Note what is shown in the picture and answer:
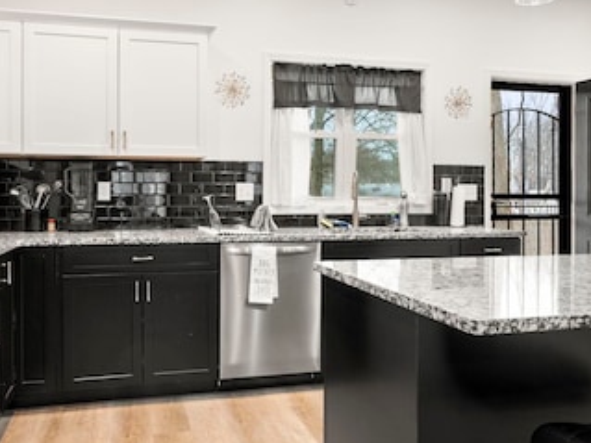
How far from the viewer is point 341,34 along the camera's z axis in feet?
13.6

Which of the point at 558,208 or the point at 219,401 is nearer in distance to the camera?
the point at 219,401

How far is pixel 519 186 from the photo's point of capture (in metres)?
4.87

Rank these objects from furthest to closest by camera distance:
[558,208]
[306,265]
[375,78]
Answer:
[558,208] > [375,78] > [306,265]

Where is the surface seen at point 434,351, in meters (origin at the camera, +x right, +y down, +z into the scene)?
(0.33, 0.31, 1.40)

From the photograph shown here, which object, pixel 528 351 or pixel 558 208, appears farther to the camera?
pixel 558 208

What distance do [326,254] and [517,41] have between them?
8.42 feet

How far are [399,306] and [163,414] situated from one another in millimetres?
1947

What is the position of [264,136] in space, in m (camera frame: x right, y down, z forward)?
(-0.23, -0.60, 3.96)

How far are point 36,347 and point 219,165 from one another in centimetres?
164

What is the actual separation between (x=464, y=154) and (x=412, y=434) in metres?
3.45

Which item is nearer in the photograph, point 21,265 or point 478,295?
point 478,295

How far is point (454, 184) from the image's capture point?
14.7ft

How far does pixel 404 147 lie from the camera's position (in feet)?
14.2

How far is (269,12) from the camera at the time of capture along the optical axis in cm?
395

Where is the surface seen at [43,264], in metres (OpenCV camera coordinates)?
(-1.34, 0.22, 2.92)

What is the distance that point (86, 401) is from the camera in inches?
122

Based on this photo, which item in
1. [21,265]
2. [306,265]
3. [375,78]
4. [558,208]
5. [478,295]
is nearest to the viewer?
[478,295]

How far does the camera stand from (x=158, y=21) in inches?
130

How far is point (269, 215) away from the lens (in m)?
3.78

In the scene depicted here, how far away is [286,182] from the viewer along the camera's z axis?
401 centimetres

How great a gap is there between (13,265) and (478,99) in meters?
3.55

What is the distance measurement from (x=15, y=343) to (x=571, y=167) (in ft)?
14.2
